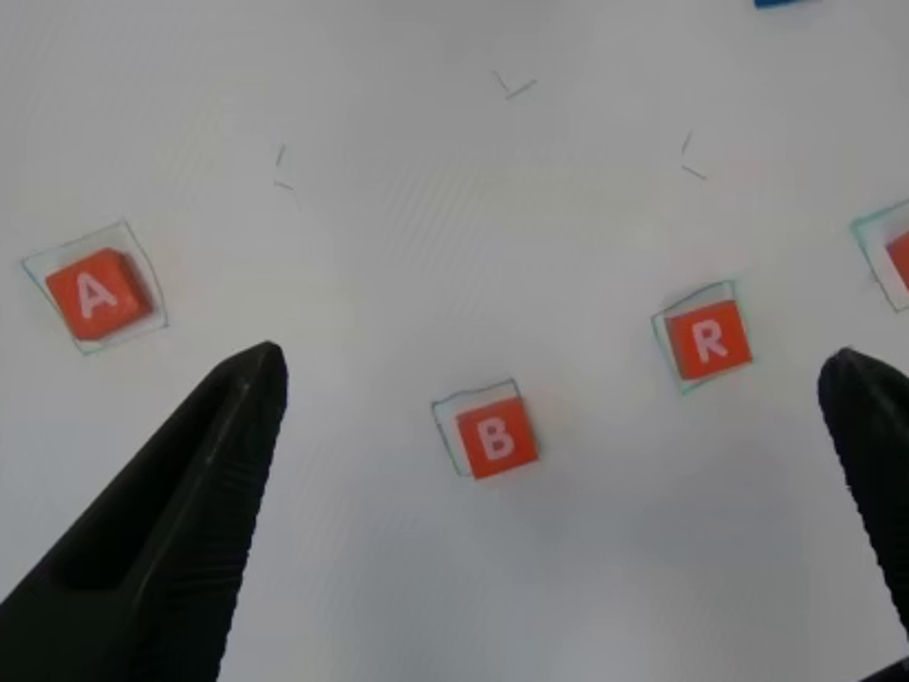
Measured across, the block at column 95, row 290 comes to 3.3 cm.
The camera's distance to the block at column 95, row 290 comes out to 29.8 cm.
